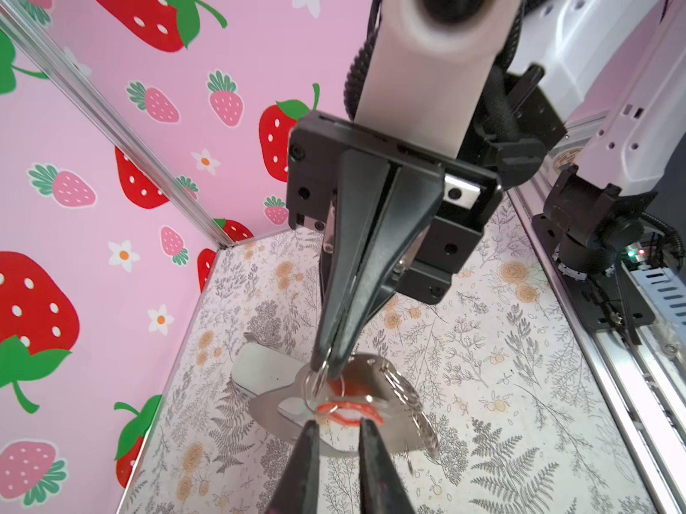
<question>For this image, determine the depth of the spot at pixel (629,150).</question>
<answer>0.285 metres</answer>
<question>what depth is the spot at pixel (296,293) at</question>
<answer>0.602 metres</answer>
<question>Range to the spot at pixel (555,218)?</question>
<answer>0.366 metres</answer>
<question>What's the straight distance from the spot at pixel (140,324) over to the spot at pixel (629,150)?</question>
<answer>0.794 metres</answer>
